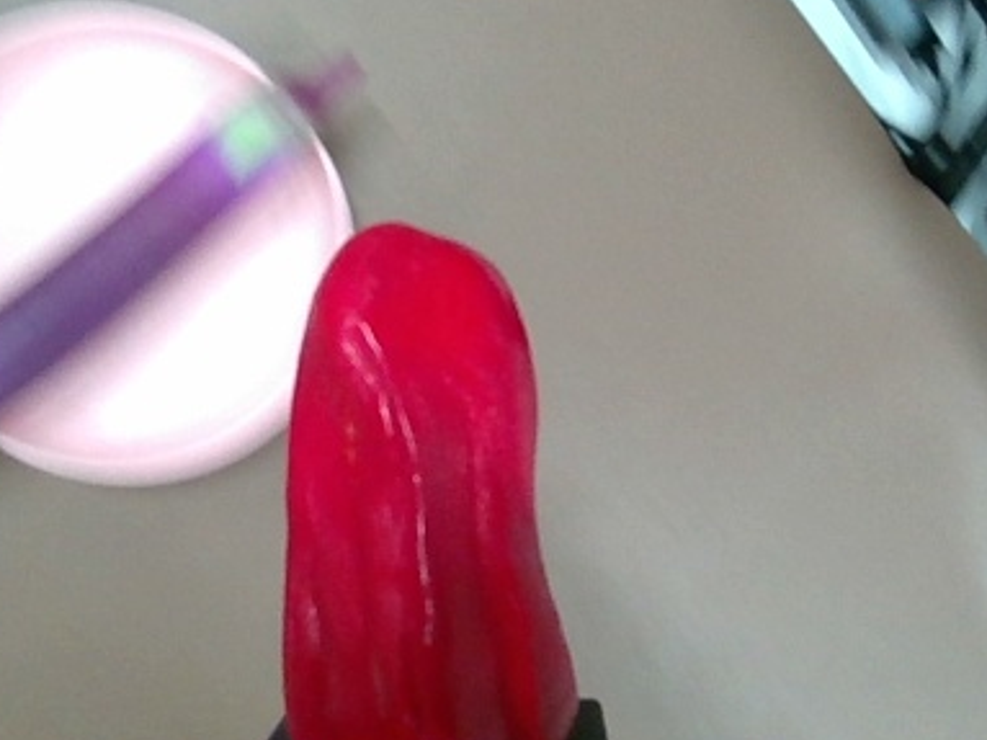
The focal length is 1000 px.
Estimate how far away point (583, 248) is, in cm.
48.5
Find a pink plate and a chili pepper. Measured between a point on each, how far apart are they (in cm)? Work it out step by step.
Pink plate: pixel (37, 122), depth ≈ 43.0 cm
Chili pepper: pixel (431, 687), depth ≈ 11.4 cm
Difference in the image plane ≈ 25.0 cm
Depth difference = 43.0 − 11.4 = 31.6 cm
Total distance = √(difference in the image plane² + depth difference²) = √(25.0² + 31.6²) = 40.3 cm
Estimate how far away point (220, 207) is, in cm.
40.1
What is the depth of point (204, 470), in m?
0.457
